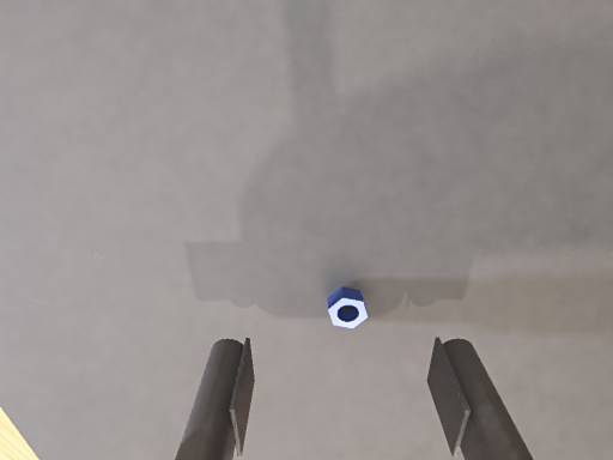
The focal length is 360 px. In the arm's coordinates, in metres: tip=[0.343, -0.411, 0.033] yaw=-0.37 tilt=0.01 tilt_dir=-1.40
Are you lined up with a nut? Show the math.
Nut: pixel (347, 314)
Spot straight below the gripper: (336, 308)
Error right in the picture ≈ 0.006 m
Error up in the picture ≈ -0.008 m
Picture right, in the arm's axes = (cos(yaw), sin(yaw)) = (cos(-0.37), sin(-0.37)) = (0.932, -0.362)
Picture up, in the arm's axes = (-sin(yaw), cos(yaw)) = (0.362, 0.932)
Move = error right × picture right + error up × picture up = 0.006 × (0.932, -0.362) + (-0.008) × (0.362, 0.932) = (0.003, -0.010) m
New position = tip + move = (0.343, -0.411) + (0.003, -0.010) = (0.346, -0.421) m
Distance to move = √(0.003² + (-0.010)²) = 0.010 m
Lined up (within 0.02 m)? 0.010 < 0.02, so yes
